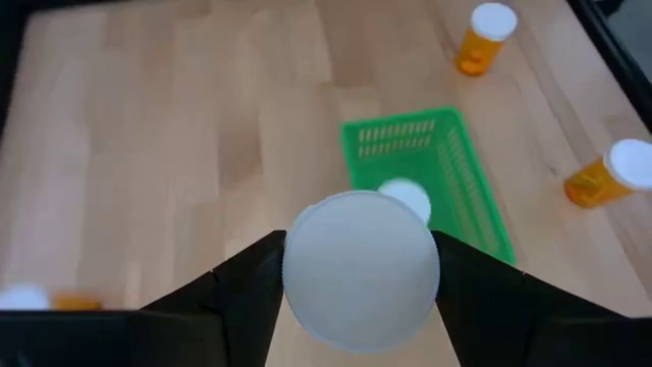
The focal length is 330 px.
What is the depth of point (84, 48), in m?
0.43
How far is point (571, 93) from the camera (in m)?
0.37
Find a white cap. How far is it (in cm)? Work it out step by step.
Location: (359, 269)
Edge pixels: (284, 280), (438, 257)
Span in the image = √((438 − 284)² + (280 − 257)²) = 156 px
Physical span ≈ 4.3 cm
Depth = focal length × physical span ÷ span in the image = 330 × 4.3 ÷ 156 = 9.1 cm
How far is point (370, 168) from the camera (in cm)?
34.5
